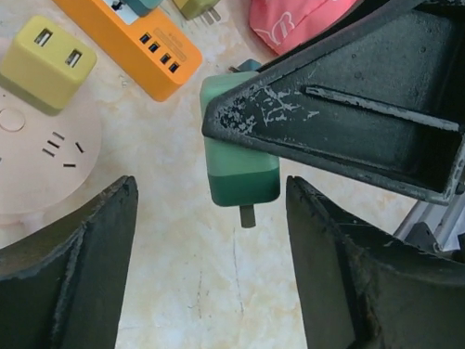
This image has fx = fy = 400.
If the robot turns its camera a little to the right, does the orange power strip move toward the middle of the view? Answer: no
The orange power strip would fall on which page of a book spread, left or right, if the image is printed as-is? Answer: left
